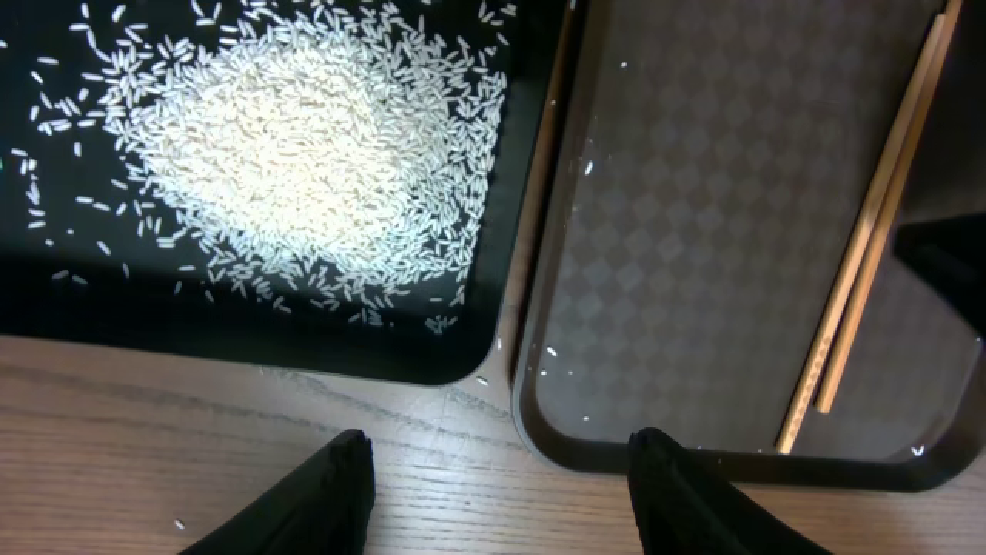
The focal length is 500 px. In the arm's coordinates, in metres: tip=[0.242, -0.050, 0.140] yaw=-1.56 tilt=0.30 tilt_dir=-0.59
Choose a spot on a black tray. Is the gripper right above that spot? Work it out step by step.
Black tray: pixel (128, 315)
Going straight down, the gripper lands at: (440, 285)
Offset right in the picture ≈ -0.133 m
Offset up in the picture ≈ -0.009 m
Picture right, in the arm's axes = (cos(yaw), sin(yaw)) = (cos(-1.56), sin(-1.56)) = (0.011, -1.000)
Picture up, in the arm's axes = (-sin(yaw), cos(yaw)) = (1.000, 0.011)
Move = offset right × picture right + offset up × picture up = -0.133 × (0.011, -1.000) + (-0.009) × (1.000, 0.011) = (-0.010, 0.133) m
Goal = tip + move = (0.242, -0.050) + (-0.010, 0.133) = (0.232, 0.083) m
Length of the move = √((-0.010)² + 0.133²) = 0.133 m
Lined up (within 0.02 m)? 0.133 ≥ 0.02, so no
